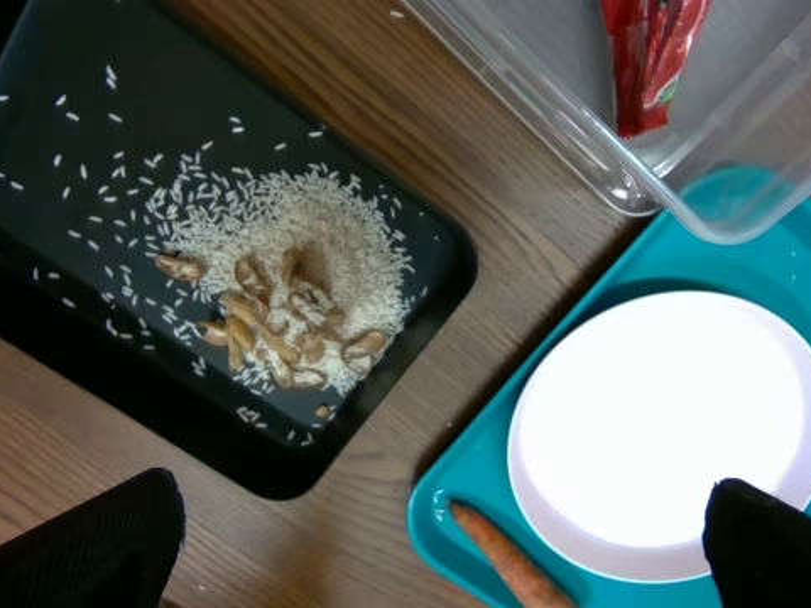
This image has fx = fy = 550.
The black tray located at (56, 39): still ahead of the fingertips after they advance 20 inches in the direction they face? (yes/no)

No.

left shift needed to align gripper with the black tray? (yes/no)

Yes.

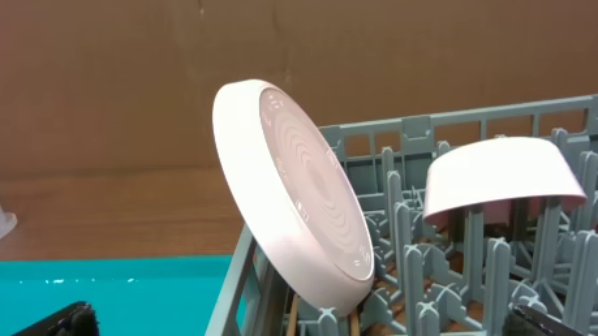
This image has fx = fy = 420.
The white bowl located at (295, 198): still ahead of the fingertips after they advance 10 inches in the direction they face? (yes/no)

No.

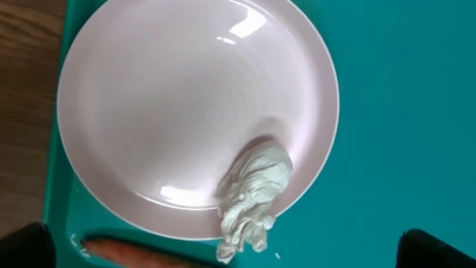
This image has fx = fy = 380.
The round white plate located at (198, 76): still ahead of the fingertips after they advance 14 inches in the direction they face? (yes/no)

No.

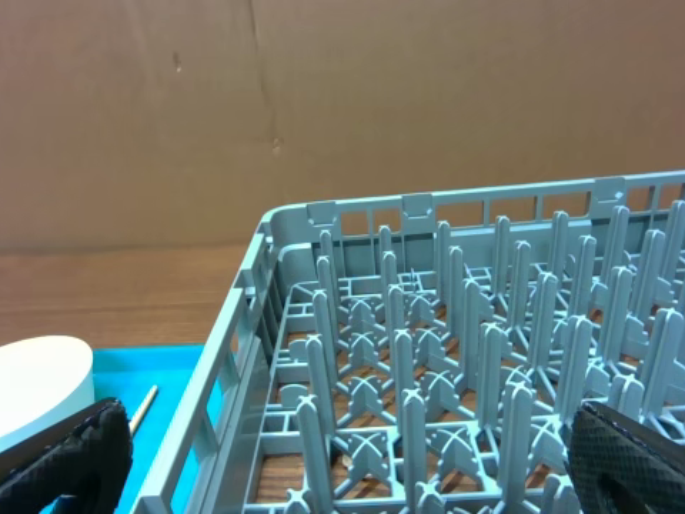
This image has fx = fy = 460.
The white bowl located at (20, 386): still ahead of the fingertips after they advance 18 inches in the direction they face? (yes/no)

No.

